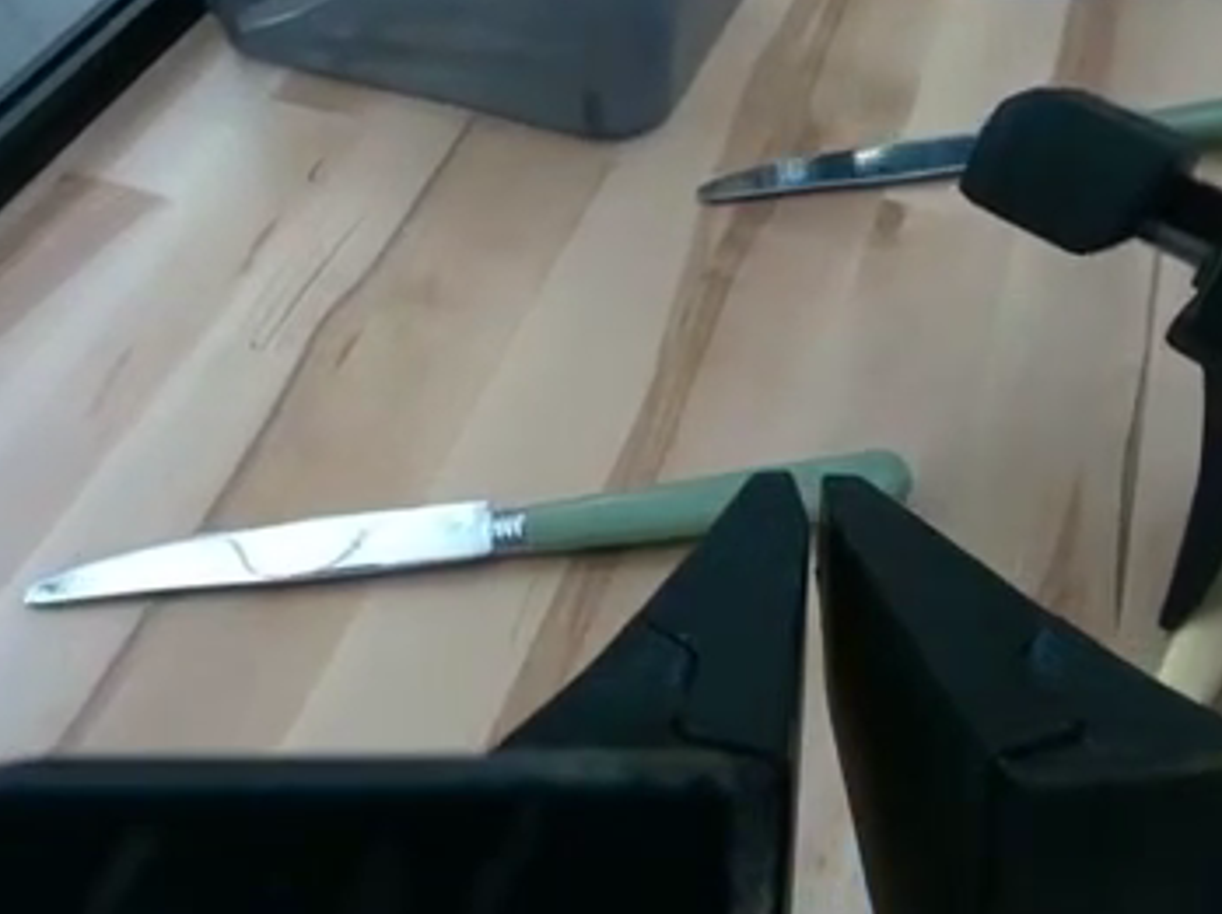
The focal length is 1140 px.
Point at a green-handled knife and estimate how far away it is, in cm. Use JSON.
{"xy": [351, 544], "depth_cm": 28.5}
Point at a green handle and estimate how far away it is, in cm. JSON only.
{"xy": [653, 516], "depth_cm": 28.3}
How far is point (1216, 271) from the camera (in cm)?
23.0
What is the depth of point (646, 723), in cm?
6.0
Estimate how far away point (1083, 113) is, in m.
0.234
